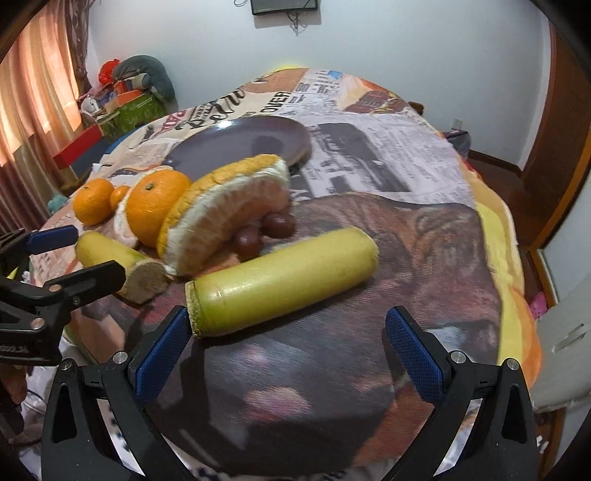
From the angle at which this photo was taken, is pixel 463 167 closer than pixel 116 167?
Yes

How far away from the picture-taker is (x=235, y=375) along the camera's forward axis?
0.105 metres

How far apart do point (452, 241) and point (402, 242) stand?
6.3cm

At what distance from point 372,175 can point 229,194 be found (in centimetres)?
15.3

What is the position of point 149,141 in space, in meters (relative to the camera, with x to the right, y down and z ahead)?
(-0.263, -0.197, 0.340)

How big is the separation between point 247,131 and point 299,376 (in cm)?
31.1

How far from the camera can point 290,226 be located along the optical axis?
171mm

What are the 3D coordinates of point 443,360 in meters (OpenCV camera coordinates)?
(0.056, 0.041, 0.060)

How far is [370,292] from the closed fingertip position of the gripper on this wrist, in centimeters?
5.1

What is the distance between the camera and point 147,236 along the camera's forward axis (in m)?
0.152

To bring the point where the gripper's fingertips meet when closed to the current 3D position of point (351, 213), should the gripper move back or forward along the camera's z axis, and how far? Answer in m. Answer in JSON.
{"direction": "forward", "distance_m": 0.053}

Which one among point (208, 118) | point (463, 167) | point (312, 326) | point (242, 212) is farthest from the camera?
point (208, 118)

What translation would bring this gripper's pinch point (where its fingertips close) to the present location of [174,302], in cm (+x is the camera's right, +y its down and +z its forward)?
(-7.7, 0.1, 0.6)

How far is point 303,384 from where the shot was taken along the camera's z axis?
0.101 m

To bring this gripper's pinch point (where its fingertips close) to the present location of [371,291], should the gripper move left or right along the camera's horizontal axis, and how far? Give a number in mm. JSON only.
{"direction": "right", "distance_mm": 51}

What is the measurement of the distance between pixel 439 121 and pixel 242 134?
5.524 feet

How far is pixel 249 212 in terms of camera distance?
0.540ft

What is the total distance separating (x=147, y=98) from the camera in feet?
3.887

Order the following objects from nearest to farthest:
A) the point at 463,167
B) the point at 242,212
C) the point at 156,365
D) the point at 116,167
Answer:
the point at 156,365
the point at 242,212
the point at 463,167
the point at 116,167

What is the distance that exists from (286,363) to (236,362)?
2.6cm

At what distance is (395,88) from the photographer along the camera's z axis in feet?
3.761

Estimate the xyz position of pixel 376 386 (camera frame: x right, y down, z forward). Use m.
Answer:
(0.047, 0.075, 0.098)

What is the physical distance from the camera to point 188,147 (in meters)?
0.286

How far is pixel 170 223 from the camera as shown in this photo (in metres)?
0.130

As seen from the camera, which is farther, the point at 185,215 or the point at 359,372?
the point at 185,215

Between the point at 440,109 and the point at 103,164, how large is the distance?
1886 mm

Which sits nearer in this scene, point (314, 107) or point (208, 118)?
point (314, 107)
